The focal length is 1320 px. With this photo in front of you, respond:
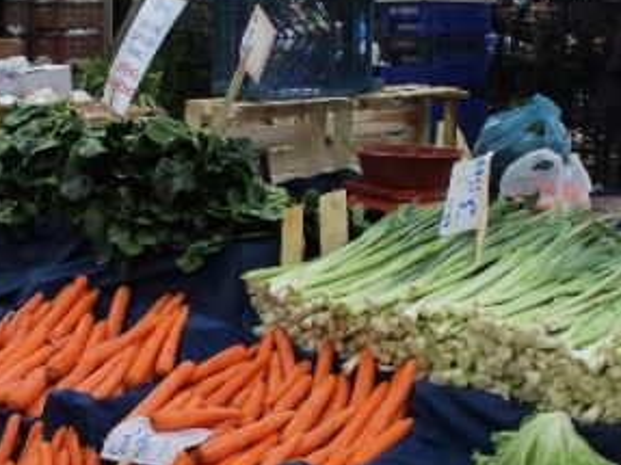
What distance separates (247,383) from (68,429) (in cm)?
45

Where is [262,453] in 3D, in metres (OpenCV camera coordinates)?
(-0.11, 0.48, 2.91)

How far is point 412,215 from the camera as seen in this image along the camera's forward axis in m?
3.46

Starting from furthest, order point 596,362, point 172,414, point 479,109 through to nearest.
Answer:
point 479,109 → point 172,414 → point 596,362

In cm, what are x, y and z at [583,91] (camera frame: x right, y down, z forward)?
(201, -106, 1033)

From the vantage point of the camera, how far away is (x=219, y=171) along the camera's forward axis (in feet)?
12.4

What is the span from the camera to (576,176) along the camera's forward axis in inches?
180

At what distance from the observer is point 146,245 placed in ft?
12.2

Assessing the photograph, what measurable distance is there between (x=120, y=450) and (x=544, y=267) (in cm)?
101

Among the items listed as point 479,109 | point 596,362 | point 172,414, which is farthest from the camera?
point 479,109

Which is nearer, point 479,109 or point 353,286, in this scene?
point 353,286

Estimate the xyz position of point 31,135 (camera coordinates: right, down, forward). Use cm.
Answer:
(-93, -32, 434)

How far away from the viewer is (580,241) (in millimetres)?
3202

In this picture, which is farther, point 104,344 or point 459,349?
point 104,344

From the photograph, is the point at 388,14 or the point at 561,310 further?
the point at 388,14

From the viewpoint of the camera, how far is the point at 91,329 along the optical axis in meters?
3.64

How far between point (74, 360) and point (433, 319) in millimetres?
1092

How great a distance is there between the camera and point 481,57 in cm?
1199

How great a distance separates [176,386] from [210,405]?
13 centimetres

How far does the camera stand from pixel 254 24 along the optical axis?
13.0 ft

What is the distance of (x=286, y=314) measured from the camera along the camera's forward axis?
321cm

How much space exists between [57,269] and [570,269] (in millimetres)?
1694

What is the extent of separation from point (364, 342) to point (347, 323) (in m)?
0.06
